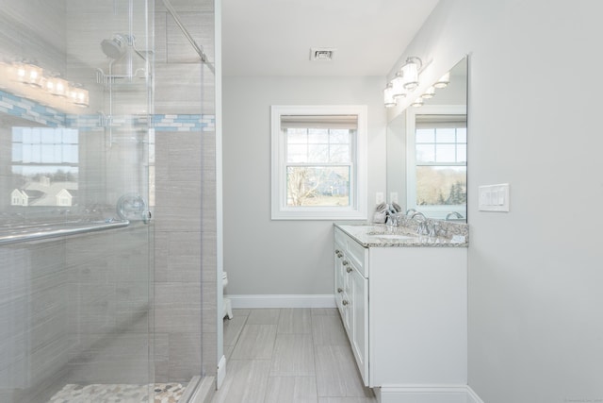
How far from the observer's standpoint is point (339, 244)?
296 cm

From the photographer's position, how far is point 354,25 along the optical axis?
2480 mm

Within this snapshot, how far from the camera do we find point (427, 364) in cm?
172

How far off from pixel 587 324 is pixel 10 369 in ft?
6.00

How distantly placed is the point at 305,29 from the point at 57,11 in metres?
1.83

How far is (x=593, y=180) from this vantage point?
101 cm

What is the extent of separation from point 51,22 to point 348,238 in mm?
1962

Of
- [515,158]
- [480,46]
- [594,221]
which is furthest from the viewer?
[480,46]

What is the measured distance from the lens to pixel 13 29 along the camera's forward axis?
99 centimetres

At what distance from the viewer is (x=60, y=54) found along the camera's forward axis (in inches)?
42.8

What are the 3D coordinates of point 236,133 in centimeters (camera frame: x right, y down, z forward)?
(-68, -71, 340)

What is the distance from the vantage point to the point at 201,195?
75.7 inches

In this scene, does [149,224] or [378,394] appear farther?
[378,394]

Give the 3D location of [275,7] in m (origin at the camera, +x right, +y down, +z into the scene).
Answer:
(-0.18, -1.36, 2.25)

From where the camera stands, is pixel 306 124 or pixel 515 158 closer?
pixel 515 158

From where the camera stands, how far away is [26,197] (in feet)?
3.22

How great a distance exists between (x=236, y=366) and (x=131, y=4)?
2103mm

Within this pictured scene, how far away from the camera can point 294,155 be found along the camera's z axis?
352 cm

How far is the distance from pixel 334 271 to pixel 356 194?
0.84 m

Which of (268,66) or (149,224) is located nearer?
(149,224)

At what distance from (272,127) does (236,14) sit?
3.98 feet

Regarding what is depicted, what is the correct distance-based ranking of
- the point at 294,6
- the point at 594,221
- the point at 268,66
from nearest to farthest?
the point at 594,221
the point at 294,6
the point at 268,66

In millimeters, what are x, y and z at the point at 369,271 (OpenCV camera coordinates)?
(370, 378, 1750)
